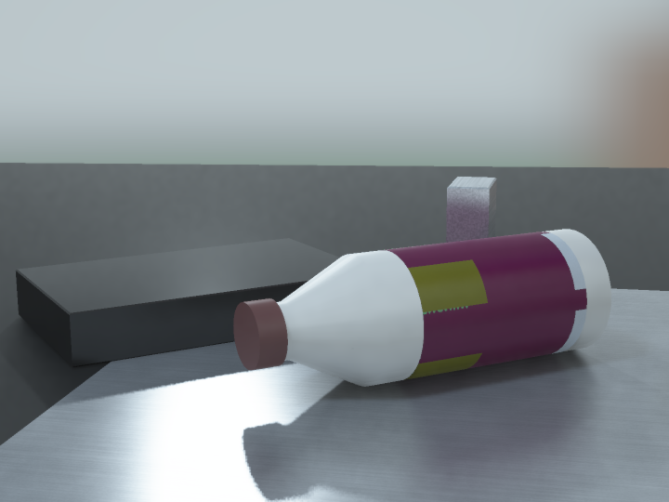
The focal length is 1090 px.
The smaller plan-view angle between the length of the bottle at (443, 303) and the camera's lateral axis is 27 deg.
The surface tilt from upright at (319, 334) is 5 deg.
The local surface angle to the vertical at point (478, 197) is 0 deg.
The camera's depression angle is 12 deg.
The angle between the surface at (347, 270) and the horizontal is 30 deg.
